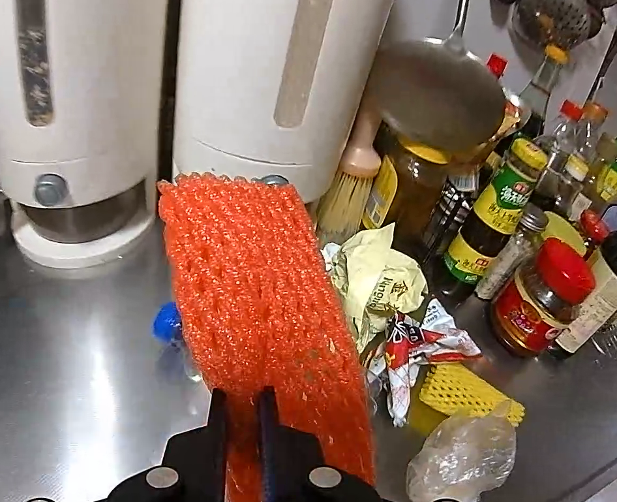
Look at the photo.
Can you tell how far the blue cap is from the camera? Give it in mm.
=> 260 mm.
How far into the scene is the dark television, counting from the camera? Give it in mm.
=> I don't see any dark television in this image.
